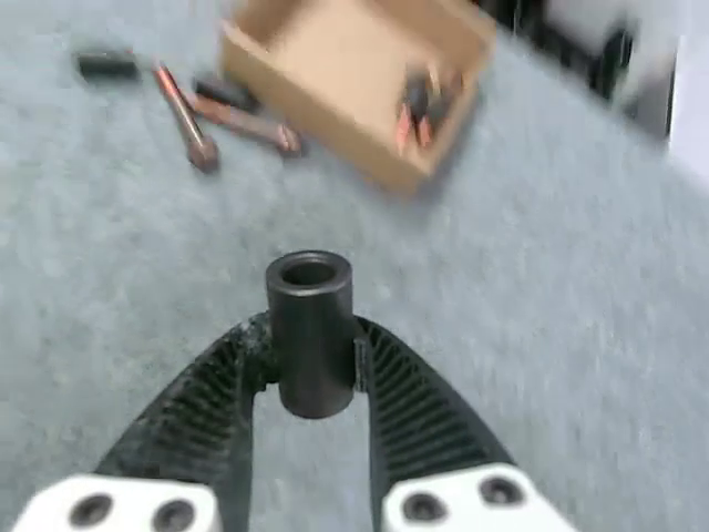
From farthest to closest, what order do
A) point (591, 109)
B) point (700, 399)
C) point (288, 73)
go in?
point (591, 109) → point (700, 399) → point (288, 73)

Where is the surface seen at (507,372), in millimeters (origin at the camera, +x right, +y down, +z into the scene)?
(102, 73, 321)

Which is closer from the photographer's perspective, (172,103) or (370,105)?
(172,103)

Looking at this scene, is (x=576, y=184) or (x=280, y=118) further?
(x=576, y=184)

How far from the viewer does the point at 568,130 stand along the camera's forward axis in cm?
42.6

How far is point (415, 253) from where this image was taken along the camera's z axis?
332 millimetres

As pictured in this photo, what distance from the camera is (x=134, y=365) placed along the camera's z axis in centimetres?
25.6

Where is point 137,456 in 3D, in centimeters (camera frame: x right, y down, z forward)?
(-3.6, 3.3, 8.5)

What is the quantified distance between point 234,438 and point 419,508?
3.5 centimetres

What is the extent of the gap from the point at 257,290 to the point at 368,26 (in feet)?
0.79

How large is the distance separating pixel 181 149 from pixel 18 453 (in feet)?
0.60

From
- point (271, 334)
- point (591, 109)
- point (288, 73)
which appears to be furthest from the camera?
point (591, 109)

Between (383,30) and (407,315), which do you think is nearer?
(407,315)

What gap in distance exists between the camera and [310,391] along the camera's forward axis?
0.12 meters

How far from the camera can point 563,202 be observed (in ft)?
1.29

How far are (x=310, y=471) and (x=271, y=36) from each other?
29.1 cm

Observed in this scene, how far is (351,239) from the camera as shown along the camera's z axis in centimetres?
32.1

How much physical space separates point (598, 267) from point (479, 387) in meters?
0.15

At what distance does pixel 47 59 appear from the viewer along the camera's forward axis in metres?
0.30

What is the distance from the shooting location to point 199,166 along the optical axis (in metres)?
0.31

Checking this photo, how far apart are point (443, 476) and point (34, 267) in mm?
252

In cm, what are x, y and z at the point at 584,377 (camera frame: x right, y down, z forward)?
(15.8, 8.0, 33.7)

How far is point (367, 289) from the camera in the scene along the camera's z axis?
311mm
